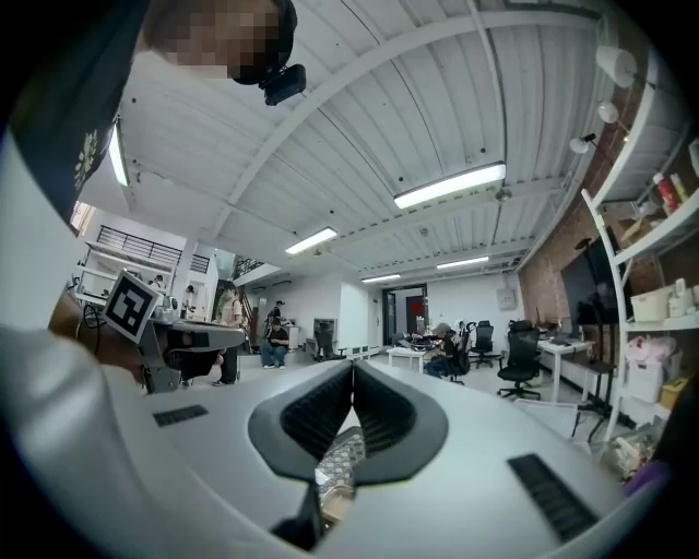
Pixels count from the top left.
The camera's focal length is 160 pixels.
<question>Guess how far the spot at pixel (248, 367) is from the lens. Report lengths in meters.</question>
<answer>Roughly 3.226 m.</answer>
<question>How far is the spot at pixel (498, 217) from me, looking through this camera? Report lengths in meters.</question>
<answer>Its depth is about 2.261 m.</answer>
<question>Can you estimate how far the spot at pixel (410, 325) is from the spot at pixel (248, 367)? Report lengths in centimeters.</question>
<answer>Around 461.0 cm.</answer>
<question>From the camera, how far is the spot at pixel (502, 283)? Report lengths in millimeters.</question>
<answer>3756 mm from the camera.</answer>
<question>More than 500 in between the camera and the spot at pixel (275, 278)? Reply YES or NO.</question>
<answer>NO</answer>
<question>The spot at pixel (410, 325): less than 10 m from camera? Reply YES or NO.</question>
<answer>YES</answer>
